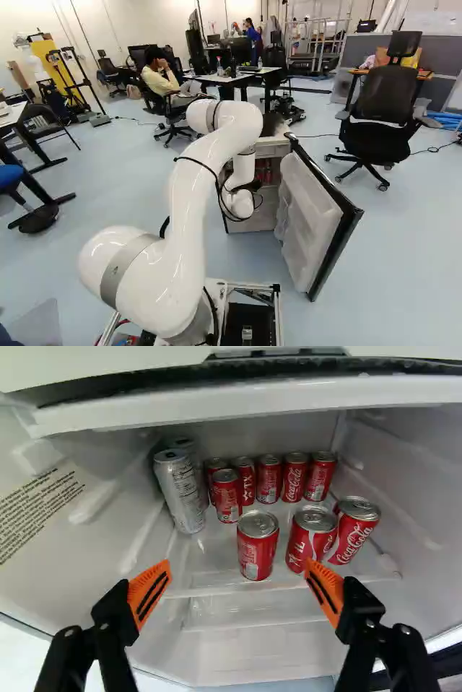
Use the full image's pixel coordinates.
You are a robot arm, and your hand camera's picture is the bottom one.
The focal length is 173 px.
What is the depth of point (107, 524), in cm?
19.1
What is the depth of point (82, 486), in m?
0.162
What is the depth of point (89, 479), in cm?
17.0
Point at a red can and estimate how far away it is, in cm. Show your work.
Position in the image: (257, 545)
Endpoints: (237, 545), (276, 545)
Apparent size = 276 − 237 = 39 px
Real size ≈ 5.2 cm
Distance = focal length × real size / apparent size = 173 × 5.2 / 39 = 23.1 cm
